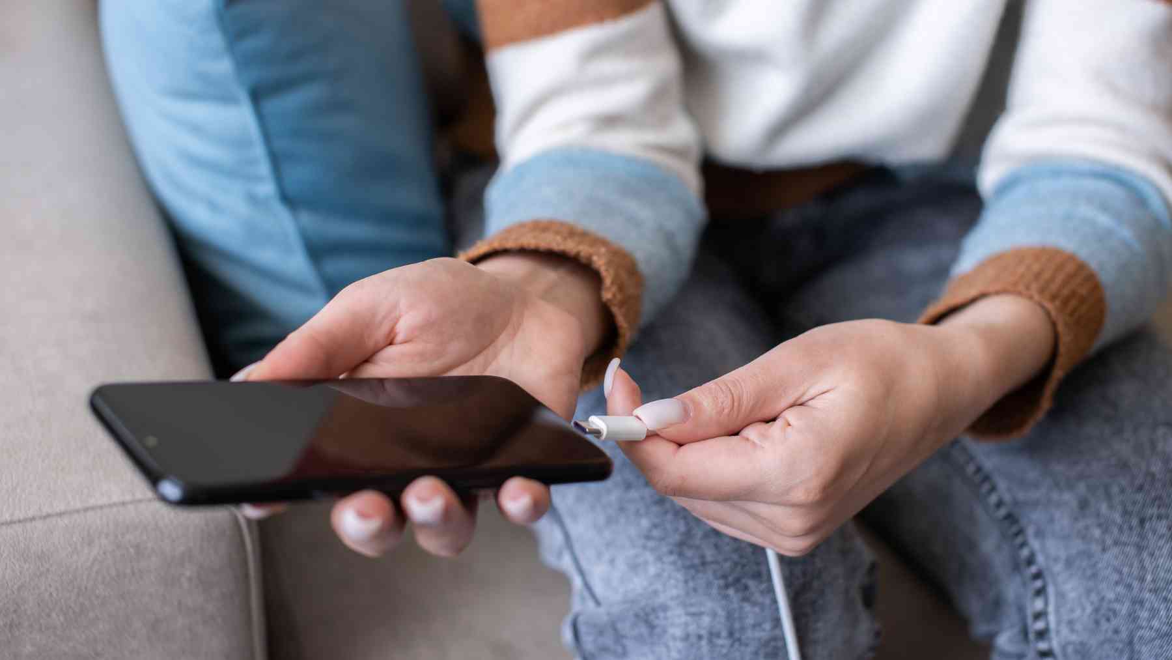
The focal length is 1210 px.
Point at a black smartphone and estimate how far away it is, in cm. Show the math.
Location: (340, 436)
Opposite edges: (108, 429), (607, 457)
Apparent size = √((607 − 108)² + (457 − 429)²) = 500 px
Real size ≈ 15.2 cm
Depth = focal length × real size / apparent size = 1210 × 15.2 / 500 = 36.8 cm
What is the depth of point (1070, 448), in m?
0.55
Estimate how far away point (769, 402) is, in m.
0.42
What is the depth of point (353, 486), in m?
0.35
